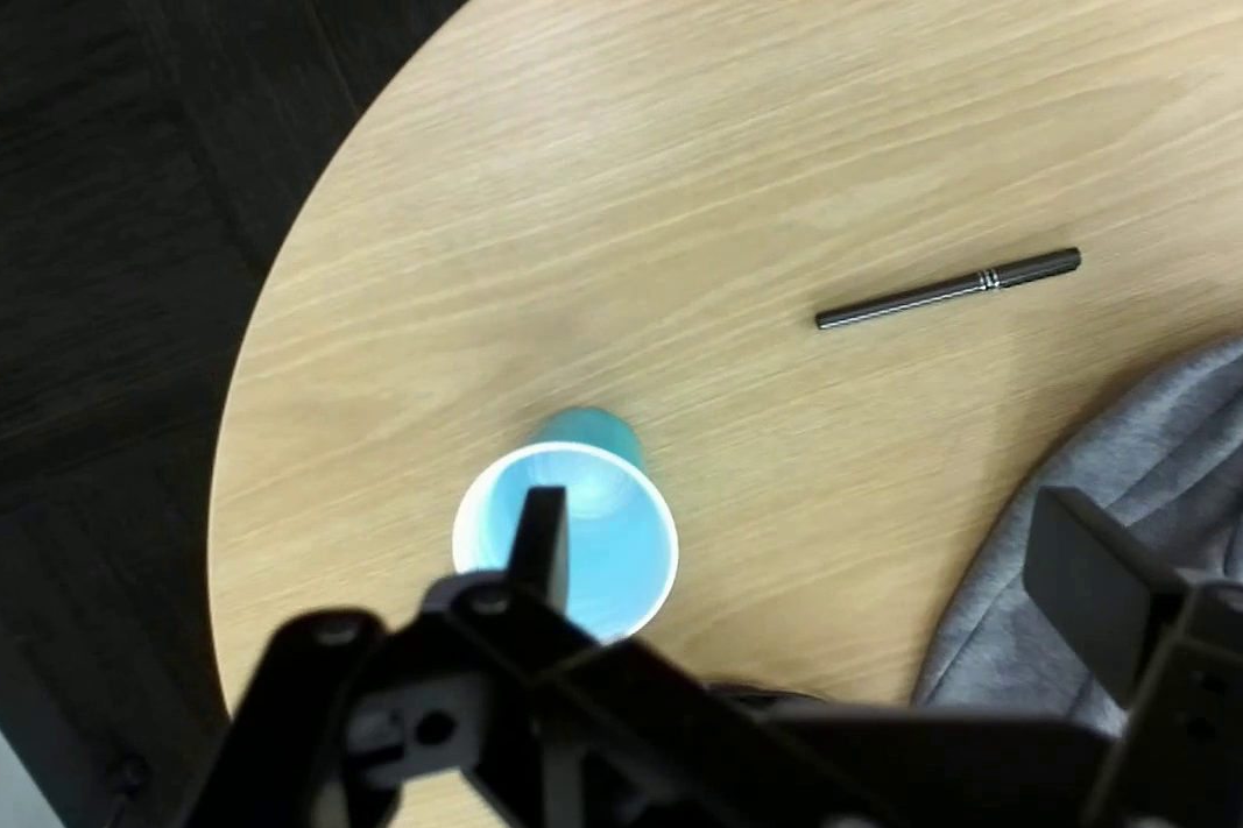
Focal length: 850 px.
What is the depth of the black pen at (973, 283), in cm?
42.7
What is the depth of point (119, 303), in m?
1.234
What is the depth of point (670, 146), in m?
0.427
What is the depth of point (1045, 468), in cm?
45.6
